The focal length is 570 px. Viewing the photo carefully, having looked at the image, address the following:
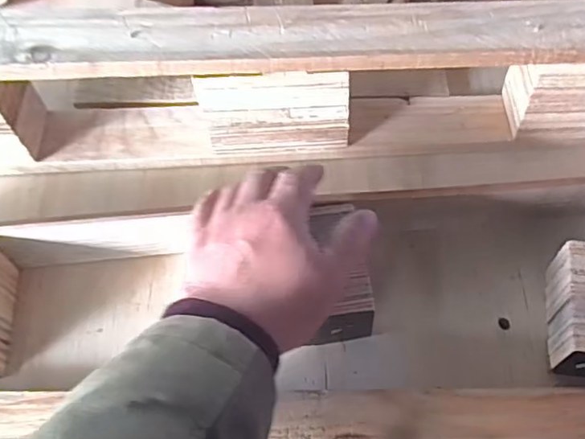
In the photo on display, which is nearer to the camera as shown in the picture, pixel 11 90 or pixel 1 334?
pixel 1 334

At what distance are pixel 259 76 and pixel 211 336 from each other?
230 mm

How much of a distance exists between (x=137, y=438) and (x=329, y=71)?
0.296m

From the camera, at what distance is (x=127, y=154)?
54.8 cm

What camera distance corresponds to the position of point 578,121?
497 mm

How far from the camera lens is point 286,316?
334 mm

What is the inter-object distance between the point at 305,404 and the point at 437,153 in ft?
0.857

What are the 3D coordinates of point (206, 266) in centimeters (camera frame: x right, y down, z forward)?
(-5.0, 3.1, 36.5)

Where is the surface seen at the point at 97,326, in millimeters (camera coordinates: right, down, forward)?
(-149, 86, 474)

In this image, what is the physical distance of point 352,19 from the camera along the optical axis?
46.0 cm

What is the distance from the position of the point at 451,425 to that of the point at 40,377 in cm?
31.1

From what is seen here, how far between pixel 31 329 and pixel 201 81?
233 millimetres

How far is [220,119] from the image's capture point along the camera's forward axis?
0.493m

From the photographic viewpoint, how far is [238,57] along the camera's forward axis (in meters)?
0.442

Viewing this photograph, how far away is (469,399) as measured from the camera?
0.391 meters

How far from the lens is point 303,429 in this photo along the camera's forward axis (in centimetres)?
39.7

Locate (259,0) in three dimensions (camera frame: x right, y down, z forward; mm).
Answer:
(-29, -233, 645)

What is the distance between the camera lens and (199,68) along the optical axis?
0.446 meters

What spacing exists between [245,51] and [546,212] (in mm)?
282
